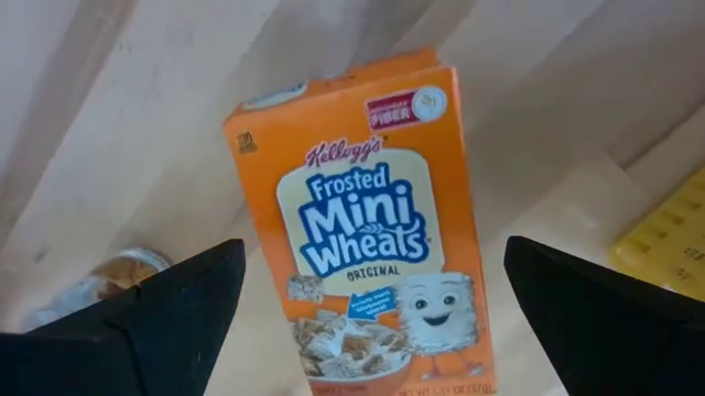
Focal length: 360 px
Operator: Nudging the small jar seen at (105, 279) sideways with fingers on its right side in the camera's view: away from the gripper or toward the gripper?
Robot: Away from the gripper.
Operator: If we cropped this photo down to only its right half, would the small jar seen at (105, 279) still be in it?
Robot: No.
